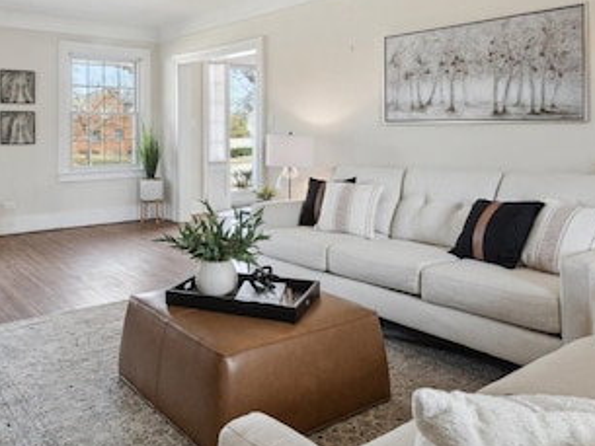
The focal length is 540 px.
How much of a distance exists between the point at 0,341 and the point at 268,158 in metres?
2.57

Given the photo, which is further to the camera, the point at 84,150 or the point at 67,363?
the point at 84,150

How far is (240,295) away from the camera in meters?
2.44

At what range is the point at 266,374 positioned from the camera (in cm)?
208

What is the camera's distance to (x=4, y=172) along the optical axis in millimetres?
5797

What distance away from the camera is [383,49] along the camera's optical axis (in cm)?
431

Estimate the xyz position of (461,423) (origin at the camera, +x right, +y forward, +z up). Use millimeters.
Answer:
(206, 803, -256)

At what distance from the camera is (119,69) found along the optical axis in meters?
6.66

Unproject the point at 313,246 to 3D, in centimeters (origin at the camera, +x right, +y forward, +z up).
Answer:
(7, 362, -13)

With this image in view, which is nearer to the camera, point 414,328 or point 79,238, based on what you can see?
point 414,328

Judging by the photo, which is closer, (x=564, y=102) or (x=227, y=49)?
(x=564, y=102)

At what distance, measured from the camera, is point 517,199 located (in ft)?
11.1

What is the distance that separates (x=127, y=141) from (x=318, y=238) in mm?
4105

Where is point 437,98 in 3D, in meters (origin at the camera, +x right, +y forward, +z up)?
(0.98, 4.02, 0.92)

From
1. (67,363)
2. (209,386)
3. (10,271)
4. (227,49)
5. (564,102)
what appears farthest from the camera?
(227,49)

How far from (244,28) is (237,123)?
6.46 feet

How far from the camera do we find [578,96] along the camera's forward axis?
3.43m

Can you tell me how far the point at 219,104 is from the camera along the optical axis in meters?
6.97

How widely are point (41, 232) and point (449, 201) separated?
15.2 feet

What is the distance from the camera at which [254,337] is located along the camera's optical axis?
2109 millimetres

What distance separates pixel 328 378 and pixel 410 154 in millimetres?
2413

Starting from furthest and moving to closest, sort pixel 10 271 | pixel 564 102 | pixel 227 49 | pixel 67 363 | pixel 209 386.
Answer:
1. pixel 227 49
2. pixel 10 271
3. pixel 564 102
4. pixel 67 363
5. pixel 209 386

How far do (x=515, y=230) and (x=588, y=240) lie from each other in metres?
0.31
